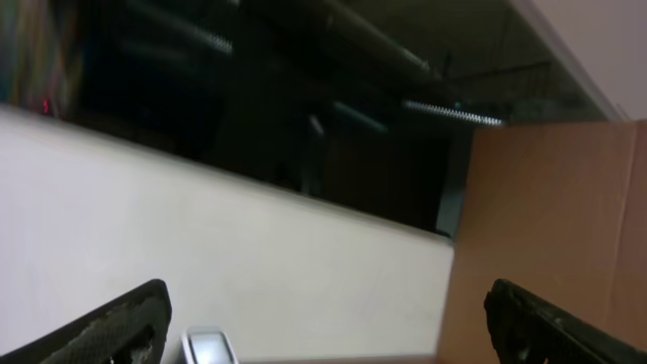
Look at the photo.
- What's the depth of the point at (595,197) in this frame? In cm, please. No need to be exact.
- 82 cm.
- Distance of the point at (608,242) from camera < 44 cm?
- Nope.
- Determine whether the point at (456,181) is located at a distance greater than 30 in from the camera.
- Yep.
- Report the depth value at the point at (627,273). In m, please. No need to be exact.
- 0.74 m.
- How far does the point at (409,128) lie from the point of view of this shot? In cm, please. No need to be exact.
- 118 cm.
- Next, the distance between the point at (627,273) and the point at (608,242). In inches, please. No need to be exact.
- 3 in.
